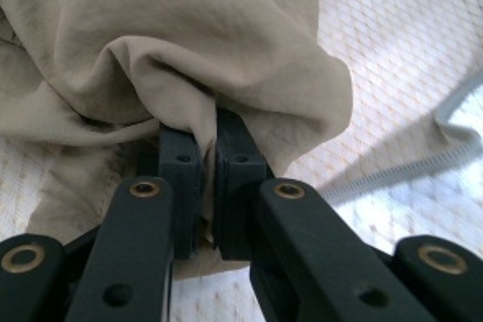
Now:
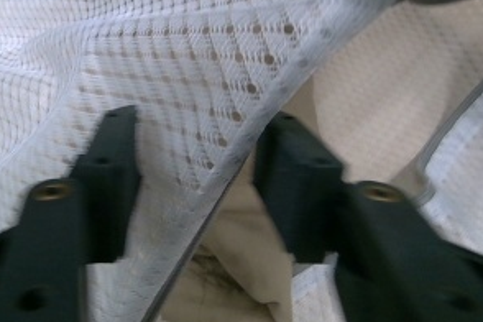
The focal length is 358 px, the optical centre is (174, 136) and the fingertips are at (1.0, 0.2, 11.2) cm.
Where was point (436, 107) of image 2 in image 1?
[461, 57]
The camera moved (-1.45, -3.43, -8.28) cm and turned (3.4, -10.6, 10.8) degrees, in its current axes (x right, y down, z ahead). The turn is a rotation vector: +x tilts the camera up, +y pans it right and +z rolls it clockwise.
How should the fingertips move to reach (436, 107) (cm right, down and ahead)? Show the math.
Match in image 1: (461, 57)
Lens distortion: small
Corrected for the turn = (461, 57) rotated by (-3.4, 10.6, -10.8) degrees = (560, -1)
Disparity in x = 560 - 436 = 124 px
Pixels from centre = 560 - 174 = 386 px
Depth = (focal length · move right - pixels from centre · move ahead) / disparity = (358 · (-1.45) - 386 · (-8.28)) / 124 = (-519.1 - (-3196.08)) / 124 = 2676.98 / 124 = 21.6 cm
Right of the camera ≈ 16.0 cm
Down from the camera ≈ -1.8 cm
Offset = (right, down, depth) - fingertips = (16.0, -1.8, 21.6) - (1.0, 0.2, 11.2) = (15.0, -2.0, 10.4) cm
Would closing now pinch that exact spot? no
